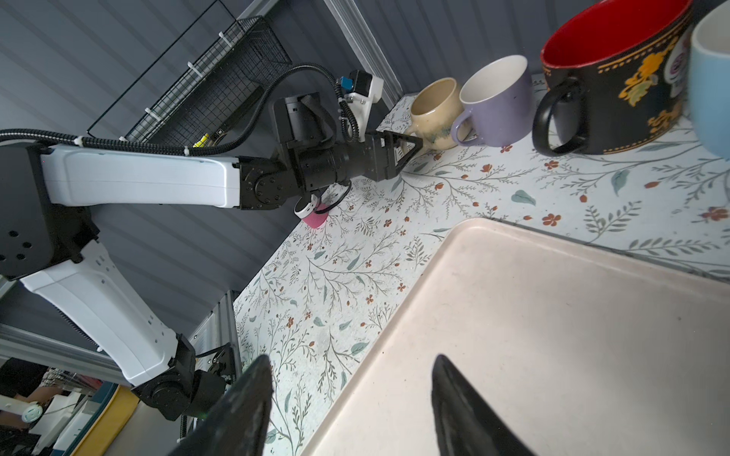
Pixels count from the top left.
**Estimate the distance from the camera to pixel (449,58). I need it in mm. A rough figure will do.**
562

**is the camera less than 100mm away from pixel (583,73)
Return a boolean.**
False

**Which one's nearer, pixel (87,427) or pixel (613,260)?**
pixel (613,260)

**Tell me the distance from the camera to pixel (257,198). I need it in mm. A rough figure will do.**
326

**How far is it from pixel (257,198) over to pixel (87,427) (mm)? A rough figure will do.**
779

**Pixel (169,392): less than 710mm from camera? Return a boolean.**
True

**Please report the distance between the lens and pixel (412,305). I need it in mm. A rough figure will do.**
332

